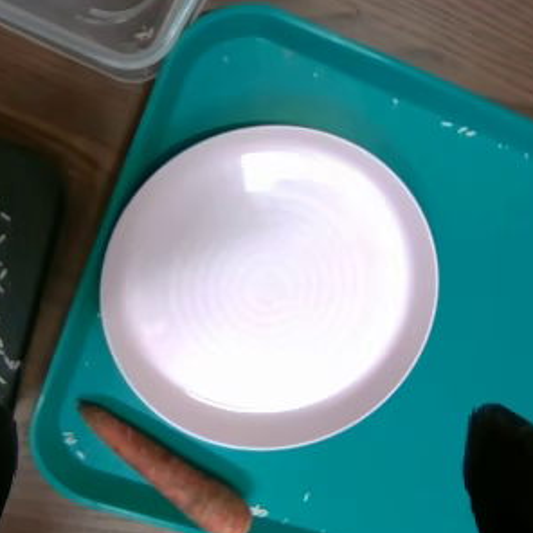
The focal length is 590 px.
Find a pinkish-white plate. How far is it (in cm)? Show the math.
Location: (271, 265)
Endpoints: (101, 288), (436, 288)
Span in the image = 436 - 101 = 335 px
Real span: about 18.7 cm
Depth = focal length * real span / span in the image = 590 * 18.7 / 335 = 32.9 cm
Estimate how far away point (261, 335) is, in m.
0.344
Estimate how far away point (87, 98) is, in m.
0.311
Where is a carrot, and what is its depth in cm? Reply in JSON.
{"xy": [202, 497], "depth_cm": 34.1}
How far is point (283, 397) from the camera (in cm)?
35.3
